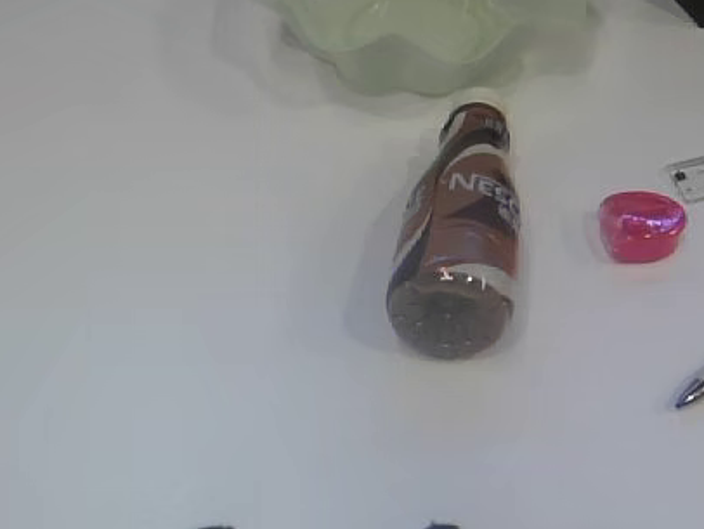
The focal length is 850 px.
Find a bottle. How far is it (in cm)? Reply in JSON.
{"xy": [449, 297], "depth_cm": 37.7}
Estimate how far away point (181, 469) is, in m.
0.381
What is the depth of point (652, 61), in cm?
54.6
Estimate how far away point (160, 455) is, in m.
0.386
